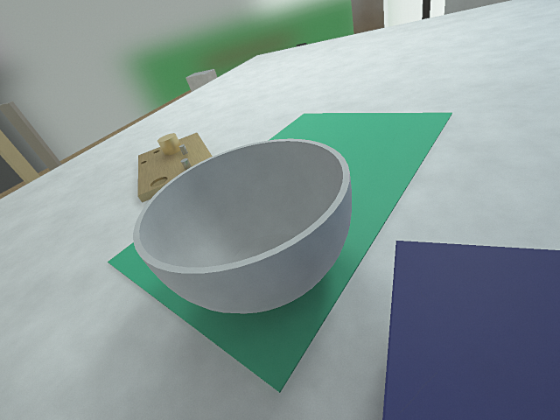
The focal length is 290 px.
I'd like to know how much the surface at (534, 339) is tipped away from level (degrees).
0

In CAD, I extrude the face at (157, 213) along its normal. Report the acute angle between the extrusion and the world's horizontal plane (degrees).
2

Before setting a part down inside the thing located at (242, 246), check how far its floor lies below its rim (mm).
91

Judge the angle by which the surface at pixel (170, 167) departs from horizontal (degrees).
0

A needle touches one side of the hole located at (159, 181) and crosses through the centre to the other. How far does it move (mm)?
32

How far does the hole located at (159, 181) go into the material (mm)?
4

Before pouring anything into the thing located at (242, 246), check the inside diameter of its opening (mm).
168

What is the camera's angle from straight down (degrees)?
55

